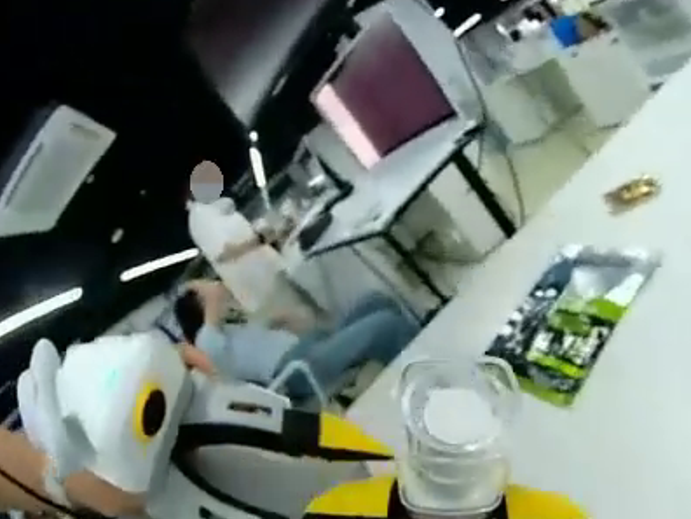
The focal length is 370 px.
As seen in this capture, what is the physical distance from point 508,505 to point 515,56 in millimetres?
3456

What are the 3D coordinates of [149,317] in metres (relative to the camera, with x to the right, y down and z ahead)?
(-2.769, 0.650, 4.560)

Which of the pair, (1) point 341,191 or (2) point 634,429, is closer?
(2) point 634,429

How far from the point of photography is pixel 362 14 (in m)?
3.63

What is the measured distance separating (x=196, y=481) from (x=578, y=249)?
36.9 centimetres

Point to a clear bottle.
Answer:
(452, 439)

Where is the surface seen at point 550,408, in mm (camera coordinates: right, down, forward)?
(134, 99, 204)

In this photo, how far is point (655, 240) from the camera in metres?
0.23

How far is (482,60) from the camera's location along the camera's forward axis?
3.30 m

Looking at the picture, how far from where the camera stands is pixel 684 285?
17.9cm

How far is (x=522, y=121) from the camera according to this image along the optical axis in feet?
9.76

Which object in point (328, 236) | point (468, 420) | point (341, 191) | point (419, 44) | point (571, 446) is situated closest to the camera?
point (468, 420)

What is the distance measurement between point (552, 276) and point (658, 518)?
245 mm

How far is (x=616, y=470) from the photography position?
133 millimetres

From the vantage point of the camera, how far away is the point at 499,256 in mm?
424

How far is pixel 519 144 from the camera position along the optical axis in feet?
10.53

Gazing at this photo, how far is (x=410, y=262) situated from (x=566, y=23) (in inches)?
88.30

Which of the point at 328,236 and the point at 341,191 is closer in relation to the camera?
the point at 328,236
